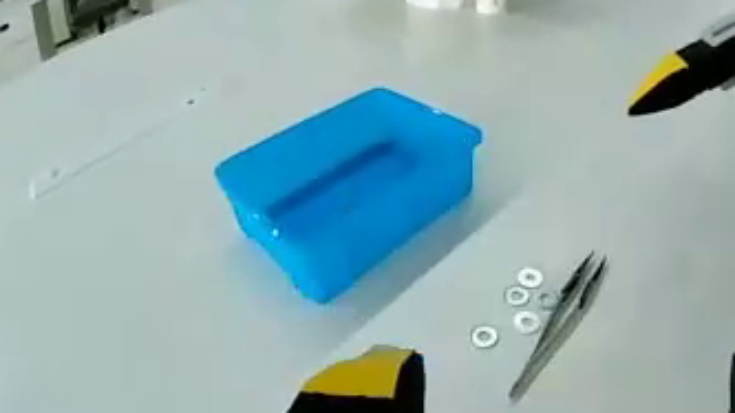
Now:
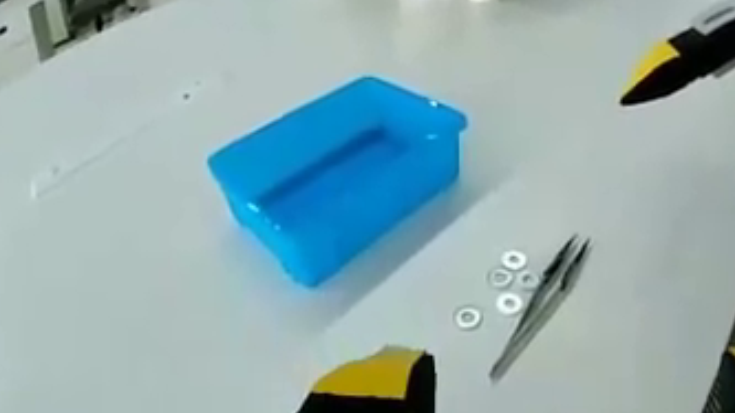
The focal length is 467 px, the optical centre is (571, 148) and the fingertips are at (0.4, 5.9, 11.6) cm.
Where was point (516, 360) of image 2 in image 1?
[535, 379]
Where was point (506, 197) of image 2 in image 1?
[517, 213]
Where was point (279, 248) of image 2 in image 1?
[287, 261]
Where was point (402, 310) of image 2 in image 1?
[416, 327]
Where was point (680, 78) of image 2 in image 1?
[688, 90]
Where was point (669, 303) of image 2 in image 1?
[686, 321]
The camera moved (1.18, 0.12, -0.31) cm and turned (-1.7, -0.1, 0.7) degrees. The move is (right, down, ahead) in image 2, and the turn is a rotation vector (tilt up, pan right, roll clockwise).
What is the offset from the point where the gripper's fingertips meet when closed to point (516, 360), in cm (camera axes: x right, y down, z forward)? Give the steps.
In image 1: (535, 379)
Lens distortion: large, but it has little effect on this depth
Corrected for the turn = (535, 379) rotated by (1.7, 0.1, -0.7) degrees = (539, 362)
Shift in x = 539 - 516 = 23 px
Pixels from centre = 539 - 571 = -32 px
Depth = (focal length * move right - pixels from centre * move ahead) / shift = (467 * 1.18 - (-32) * (-0.31)) / 23 = (551.06 - 9.92) / 23 = 541.14 / 23 = 23.5 cm
Right of the camera ≈ -3.0 cm
Down from the camera ≈ 11.6 cm
Offset = (right, down, depth) - fingertips = (-3.0, 11.6, 23.5) - (0.4, 5.9, 11.6) = (-3.4, 5.7, 11.9) cm
Would closing now pinch that exact spot? no
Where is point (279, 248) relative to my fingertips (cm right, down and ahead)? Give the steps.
In image 1: (287, 261)
Lens distortion: too large to triangulate
Depth ≈ 22.9 cm
Right of the camera ≈ -17.0 cm
Down from the camera ≈ 5.8 cm
Offset = (right, down, depth) - fingertips = (-17.0, 5.8, 22.9) - (0.4, 5.9, 11.6) = (-17.4, -0.1, 11.3) cm
Would closing now pinch that exact spot? no
